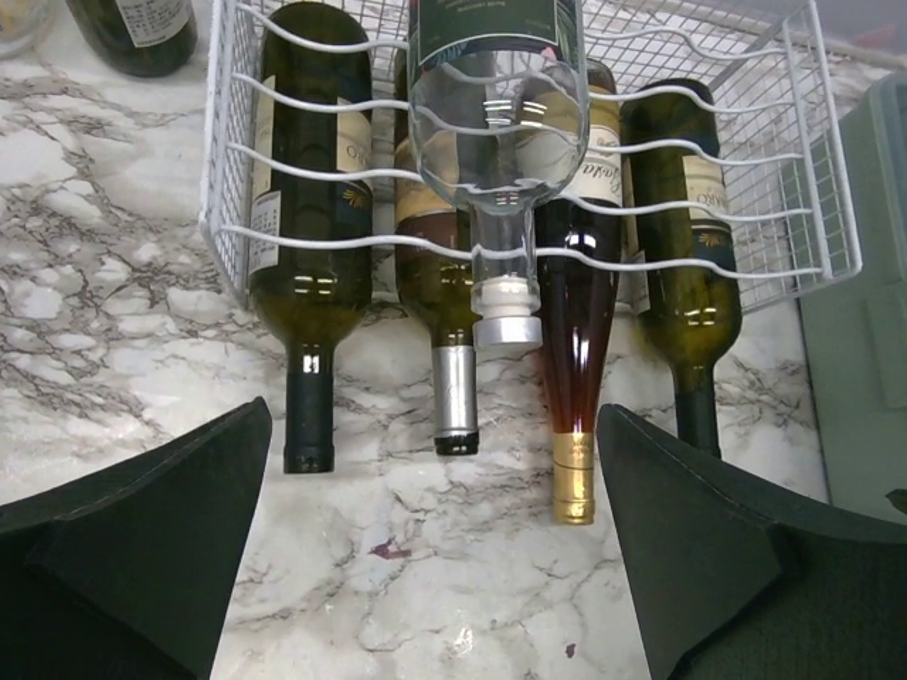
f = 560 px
**Question:** For a narrow frame that holds only half the photo, right or left, which half should go in so the green wine bottle near <309, 293> is excluded?
**Answer:** right

**Question:** If the gripper moves right in the camera's view, relative to the dark green bottle near <146, 38> is it heading away from it or toward it?
**Answer:** away from it

**Question:** If a divider is placed between the green wine bottle near <309, 293> and the dark green bottle near <146, 38>, on which side of it in the image does the dark green bottle near <146, 38> end up, left or right?
**Answer:** left

